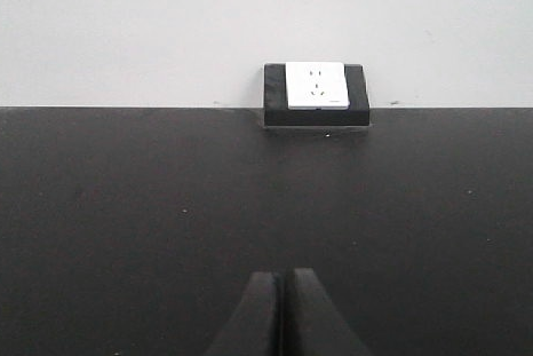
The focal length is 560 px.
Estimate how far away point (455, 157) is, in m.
0.67
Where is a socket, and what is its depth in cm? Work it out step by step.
Pixel: (316, 84)
Edge pixels: (286, 85), (345, 85)
Apparent size = 345 - 286 = 59 px
Actual size ≈ 8.3 cm
Distance = focal length * actual size / apparent size = 560 * 8.3 / 59 = 78.8 cm
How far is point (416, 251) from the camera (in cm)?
47.3
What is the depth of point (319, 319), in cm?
9.4
